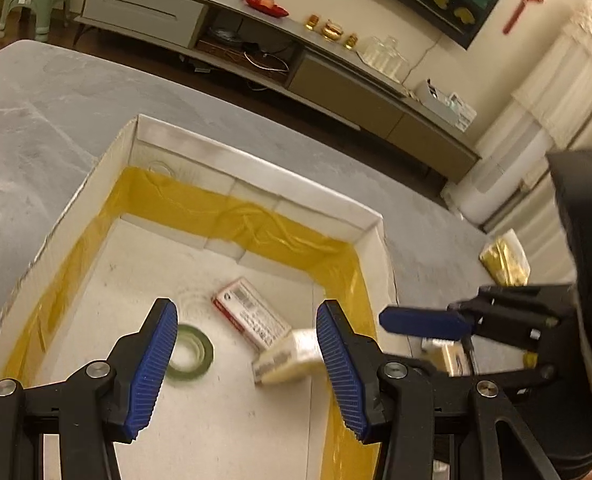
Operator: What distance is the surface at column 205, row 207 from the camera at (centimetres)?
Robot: 27.7 centimetres
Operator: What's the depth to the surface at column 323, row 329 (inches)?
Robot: 4.7 inches
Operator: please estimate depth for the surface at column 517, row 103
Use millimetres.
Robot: 1519 millimetres
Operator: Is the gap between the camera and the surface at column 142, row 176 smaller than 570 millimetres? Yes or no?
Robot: yes
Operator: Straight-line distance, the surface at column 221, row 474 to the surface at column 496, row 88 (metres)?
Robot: 2.349 metres
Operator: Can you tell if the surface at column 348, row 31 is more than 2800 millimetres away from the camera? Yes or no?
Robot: no
